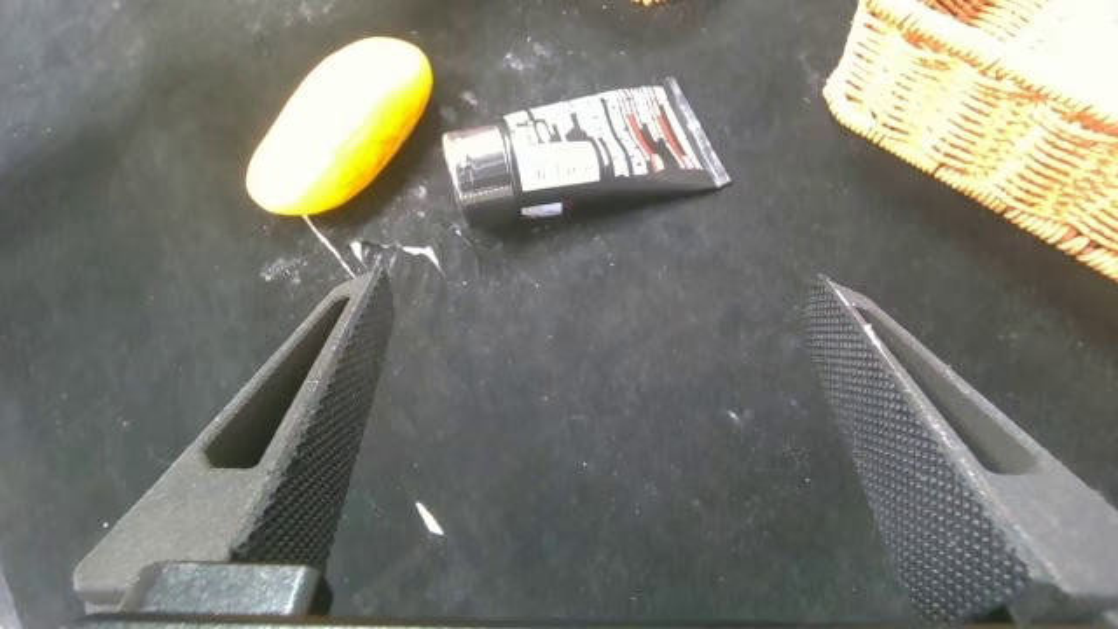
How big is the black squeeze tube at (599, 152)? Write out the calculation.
True size ≈ 13.0 cm
Edge pixels: (454, 183), (705, 131)
Size in the image = sqrt((705 - 454)^2 + (183 - 131)^2) = 256 px
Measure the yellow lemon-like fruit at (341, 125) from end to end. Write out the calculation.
True size ≈ 11.6 cm
Edge pixels: (277, 212), (405, 42)
Size in the image = sqrt((405 - 277)^2 + (212 - 42)^2) = 213 px
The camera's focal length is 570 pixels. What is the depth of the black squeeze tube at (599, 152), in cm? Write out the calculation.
Distance = focal length * true size / size in the image = 570 * 13.0 / 256 = 28.9 cm
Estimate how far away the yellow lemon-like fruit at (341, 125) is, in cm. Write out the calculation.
Distance = focal length * true size / size in the image = 570 * 11.6 / 213 = 31.0 cm
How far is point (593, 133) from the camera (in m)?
0.27
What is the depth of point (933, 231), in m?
0.24
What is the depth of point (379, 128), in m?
0.30
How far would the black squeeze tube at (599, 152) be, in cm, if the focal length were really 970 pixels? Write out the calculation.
Distance = focal length * true size / size in the image = 970 * 13.0 / 256 = 49.3 cm
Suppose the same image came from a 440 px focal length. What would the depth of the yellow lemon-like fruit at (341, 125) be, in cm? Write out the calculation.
Distance = focal length * true size / size in the image = 440 * 11.6 / 213 = 24.0 cm
